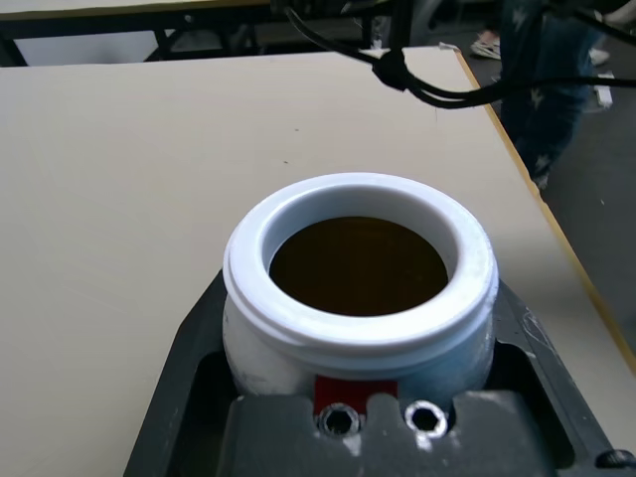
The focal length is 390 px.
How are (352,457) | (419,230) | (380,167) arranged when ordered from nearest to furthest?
(352,457) < (419,230) < (380,167)

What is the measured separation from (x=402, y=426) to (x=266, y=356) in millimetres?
28

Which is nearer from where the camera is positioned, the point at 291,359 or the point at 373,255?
the point at 291,359

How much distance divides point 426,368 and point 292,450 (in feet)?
0.09

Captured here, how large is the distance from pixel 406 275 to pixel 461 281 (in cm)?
3.0

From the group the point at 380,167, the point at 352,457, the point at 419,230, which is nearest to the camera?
the point at 352,457

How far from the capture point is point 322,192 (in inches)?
3.90

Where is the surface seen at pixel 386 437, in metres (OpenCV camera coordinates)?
(0.011, 0.032, 0.062)

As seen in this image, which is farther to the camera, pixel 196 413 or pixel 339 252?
pixel 339 252

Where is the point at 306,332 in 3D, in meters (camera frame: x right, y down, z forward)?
(-0.002, 0.016, 0.068)

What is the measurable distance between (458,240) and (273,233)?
0.139 feet

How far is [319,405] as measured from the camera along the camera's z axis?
2.74 inches

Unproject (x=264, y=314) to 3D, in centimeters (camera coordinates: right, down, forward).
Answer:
(-1.0, 1.4, 7.1)

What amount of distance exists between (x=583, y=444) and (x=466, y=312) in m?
0.03

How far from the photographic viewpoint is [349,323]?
7.0cm

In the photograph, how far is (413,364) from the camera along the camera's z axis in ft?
0.23

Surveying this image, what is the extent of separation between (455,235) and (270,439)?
0.06 meters

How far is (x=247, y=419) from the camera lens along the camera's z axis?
6.5 centimetres

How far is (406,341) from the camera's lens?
67mm

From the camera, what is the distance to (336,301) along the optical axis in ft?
0.37

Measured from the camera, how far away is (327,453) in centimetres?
6.0

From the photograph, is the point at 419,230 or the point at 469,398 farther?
the point at 419,230

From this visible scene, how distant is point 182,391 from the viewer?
0.08 m
